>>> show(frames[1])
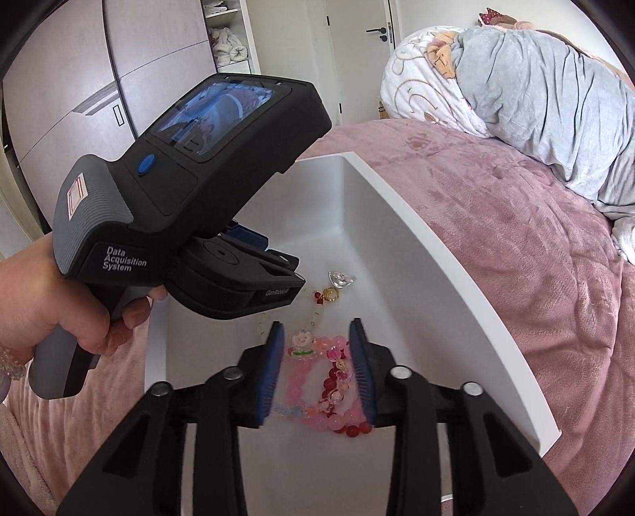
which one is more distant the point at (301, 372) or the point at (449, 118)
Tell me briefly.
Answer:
My answer is the point at (449, 118).
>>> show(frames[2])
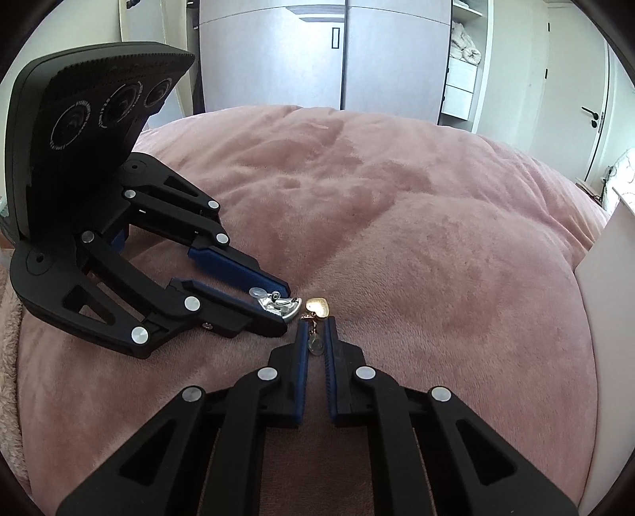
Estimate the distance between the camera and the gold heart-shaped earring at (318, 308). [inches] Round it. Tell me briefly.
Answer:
It's about 5 inches away.
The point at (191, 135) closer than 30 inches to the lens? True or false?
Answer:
True.
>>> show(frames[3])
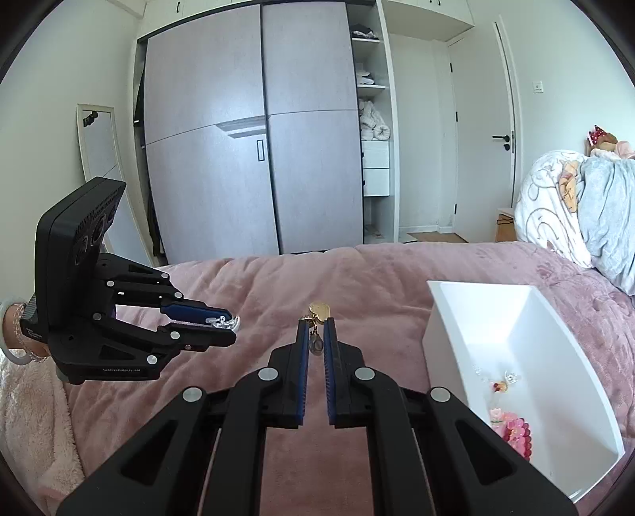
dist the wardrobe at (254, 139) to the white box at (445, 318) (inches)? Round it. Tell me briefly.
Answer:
I'd say 60 inches.
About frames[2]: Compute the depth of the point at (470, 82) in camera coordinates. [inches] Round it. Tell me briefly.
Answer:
The point at (470, 82) sits about 38 inches away.
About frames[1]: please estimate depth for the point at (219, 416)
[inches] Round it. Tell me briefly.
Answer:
Roughly 2 inches.
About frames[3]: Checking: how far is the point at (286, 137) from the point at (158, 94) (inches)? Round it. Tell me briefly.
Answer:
Roughly 41 inches in a straight line.
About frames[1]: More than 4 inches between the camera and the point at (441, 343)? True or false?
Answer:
True.
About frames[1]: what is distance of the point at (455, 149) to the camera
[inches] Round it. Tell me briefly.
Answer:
Depth: 17 inches.
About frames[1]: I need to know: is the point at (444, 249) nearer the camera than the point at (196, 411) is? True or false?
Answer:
False.
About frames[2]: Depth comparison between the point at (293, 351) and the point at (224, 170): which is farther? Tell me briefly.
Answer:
The point at (224, 170) is the more distant one.
